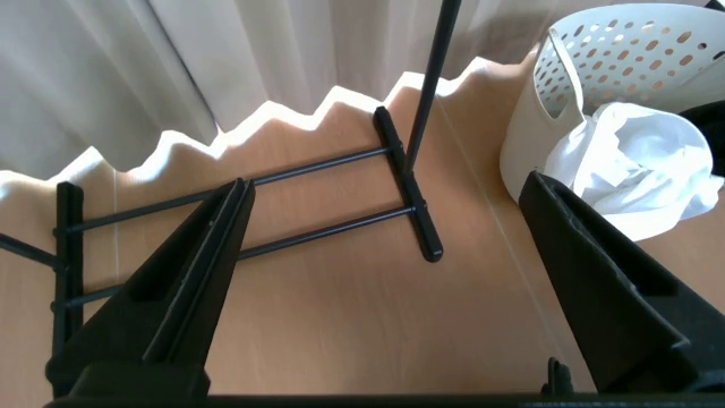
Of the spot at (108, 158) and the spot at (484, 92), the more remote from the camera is the spot at (484, 92).
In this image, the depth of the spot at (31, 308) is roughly 74.1 centimetres.
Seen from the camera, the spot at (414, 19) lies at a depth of 80.9 centimetres.
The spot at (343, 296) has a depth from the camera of 76.5 centimetres.
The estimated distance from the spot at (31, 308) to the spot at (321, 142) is 69.7 centimetres.
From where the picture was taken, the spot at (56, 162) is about 82.0 centimetres away.
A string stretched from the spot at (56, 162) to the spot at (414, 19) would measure 85.3 centimetres.
